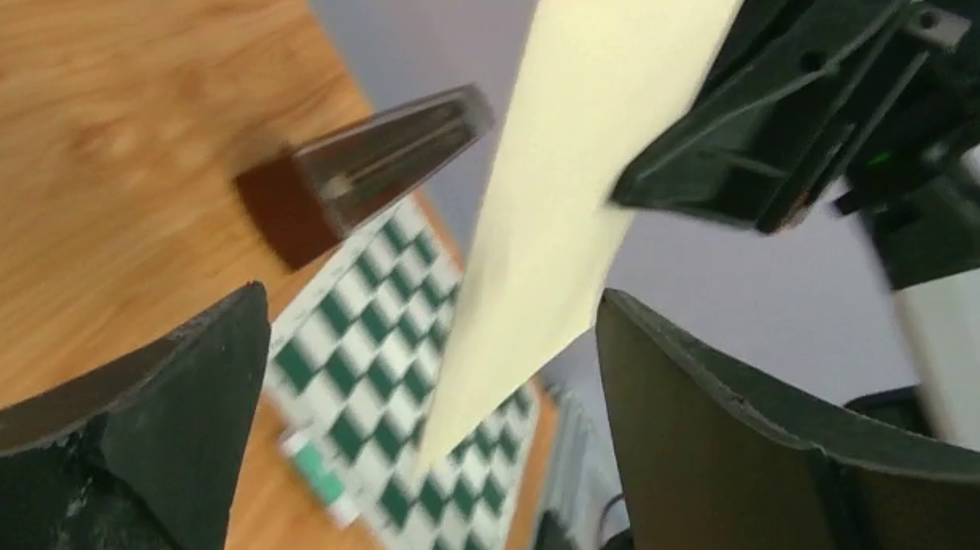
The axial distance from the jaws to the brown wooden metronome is 27.6 cm.
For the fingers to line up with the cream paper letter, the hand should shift 4.7 cm to the right.
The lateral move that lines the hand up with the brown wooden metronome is 8.8 cm to the left.
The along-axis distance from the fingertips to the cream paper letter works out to 5.9 cm.
